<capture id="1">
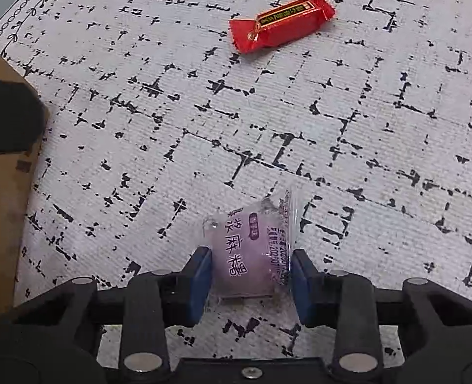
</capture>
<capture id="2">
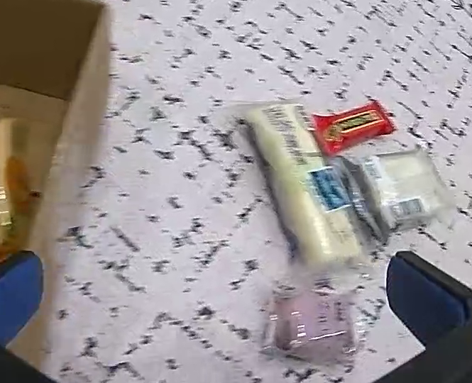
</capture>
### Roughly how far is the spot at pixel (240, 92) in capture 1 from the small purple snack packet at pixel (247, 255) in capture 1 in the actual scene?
11.7 centimetres

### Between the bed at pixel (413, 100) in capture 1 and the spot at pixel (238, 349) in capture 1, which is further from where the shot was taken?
the bed at pixel (413, 100) in capture 1

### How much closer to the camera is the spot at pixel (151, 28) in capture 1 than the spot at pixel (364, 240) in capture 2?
9.0 centimetres

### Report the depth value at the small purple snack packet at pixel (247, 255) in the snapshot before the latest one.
13.5 centimetres

